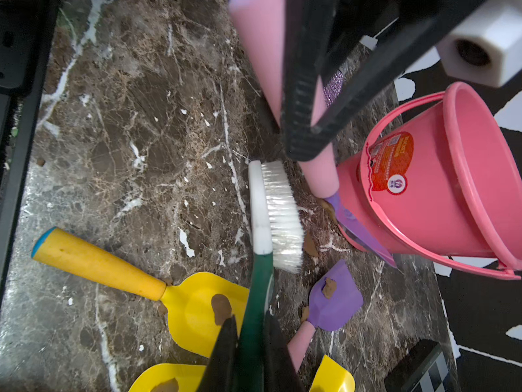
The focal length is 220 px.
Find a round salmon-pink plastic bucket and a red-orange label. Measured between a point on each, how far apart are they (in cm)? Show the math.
Round salmon-pink plastic bucket: at (433, 191), depth: about 23.4 cm
Red-orange label: at (391, 151), depth: about 28.2 cm
Gap in the image plane: about 5.1 cm
Depth gap = 28.2 - 23.4 = 4.8 cm
Total distance = sqrt(gap in the image plane^2 + depth gap^2) = sqrt(5.1^2 + 4.8^2) = 7.0 cm
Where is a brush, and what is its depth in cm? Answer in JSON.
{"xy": [276, 225], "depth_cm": 12.1}
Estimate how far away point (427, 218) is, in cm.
24.8
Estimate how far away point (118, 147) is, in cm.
22.8
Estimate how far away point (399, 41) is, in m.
0.076
